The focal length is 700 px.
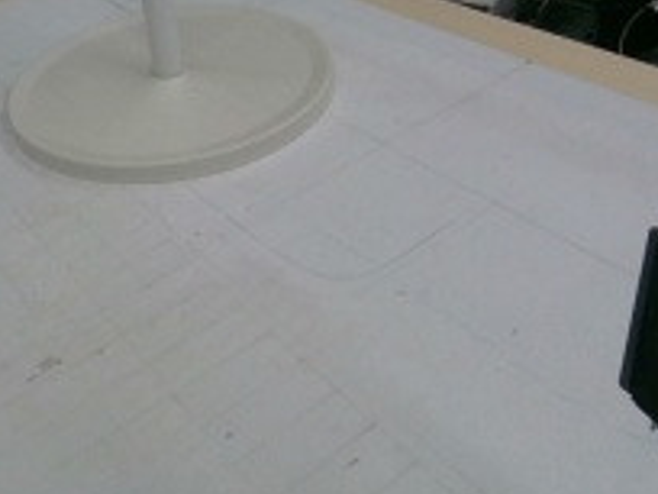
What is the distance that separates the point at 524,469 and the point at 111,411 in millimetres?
145

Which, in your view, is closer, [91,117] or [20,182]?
[20,182]

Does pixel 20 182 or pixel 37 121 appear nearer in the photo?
pixel 20 182

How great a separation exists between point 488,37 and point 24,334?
35.4cm

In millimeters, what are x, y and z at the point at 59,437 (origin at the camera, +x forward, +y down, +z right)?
(246, 70, -98)

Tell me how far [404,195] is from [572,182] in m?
0.08

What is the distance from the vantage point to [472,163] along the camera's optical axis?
0.37 m

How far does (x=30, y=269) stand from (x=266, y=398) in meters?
0.14

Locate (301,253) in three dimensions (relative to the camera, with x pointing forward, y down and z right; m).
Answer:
(0.322, 0.003, -0.013)

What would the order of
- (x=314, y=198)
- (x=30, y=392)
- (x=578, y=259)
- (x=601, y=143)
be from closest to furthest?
(x=30, y=392)
(x=578, y=259)
(x=314, y=198)
(x=601, y=143)

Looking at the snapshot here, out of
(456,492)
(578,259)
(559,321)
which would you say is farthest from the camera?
(578,259)

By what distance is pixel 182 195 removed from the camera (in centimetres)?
35.8

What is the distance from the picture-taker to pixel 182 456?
0.24 meters

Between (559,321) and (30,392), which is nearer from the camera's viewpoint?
(30,392)

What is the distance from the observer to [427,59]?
1.509ft

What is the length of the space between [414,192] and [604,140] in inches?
4.20

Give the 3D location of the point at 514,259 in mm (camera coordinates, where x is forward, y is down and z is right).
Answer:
(319, 5, 78)

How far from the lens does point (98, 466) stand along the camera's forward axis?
238 mm

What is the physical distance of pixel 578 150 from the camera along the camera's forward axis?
1.243 ft

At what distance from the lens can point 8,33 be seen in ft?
1.72

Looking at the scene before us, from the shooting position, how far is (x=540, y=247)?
1.066 ft

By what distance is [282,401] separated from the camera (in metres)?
0.26

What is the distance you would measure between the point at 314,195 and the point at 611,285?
0.448 ft
